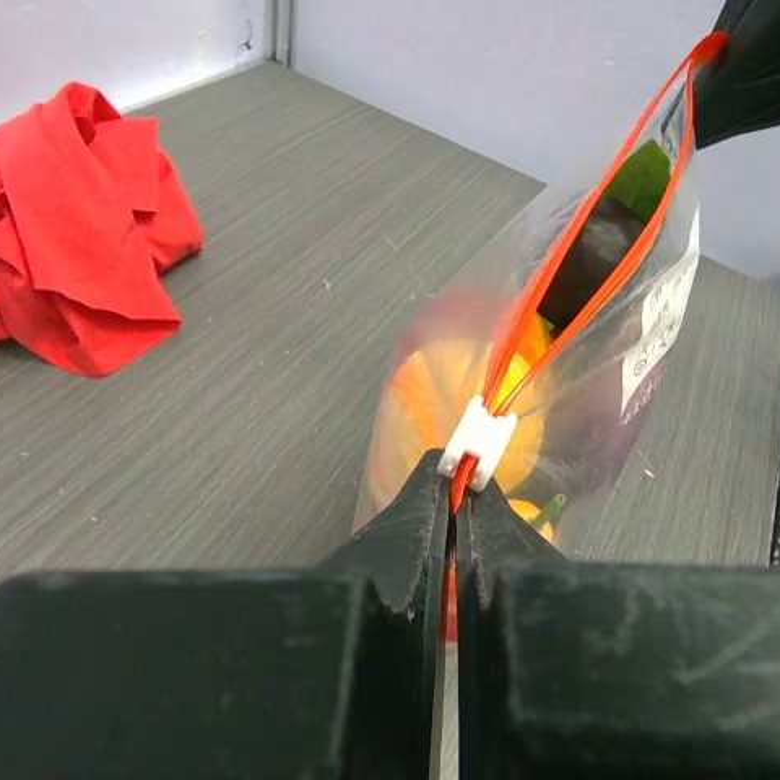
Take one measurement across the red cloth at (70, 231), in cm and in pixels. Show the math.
Physical size ≈ 19.5 cm
Endpoints: (70, 83), (70, 369)
Size in the image = 369 − 83 = 286 px
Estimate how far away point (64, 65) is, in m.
0.593
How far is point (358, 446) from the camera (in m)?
0.426
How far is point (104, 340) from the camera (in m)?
0.420
